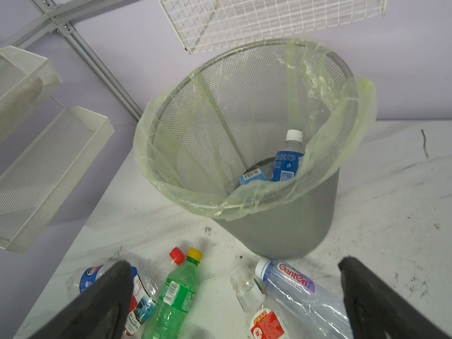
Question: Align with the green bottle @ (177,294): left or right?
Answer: left

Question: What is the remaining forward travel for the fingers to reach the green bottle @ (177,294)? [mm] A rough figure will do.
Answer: about 173 millimeters

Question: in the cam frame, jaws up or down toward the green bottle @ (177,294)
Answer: down

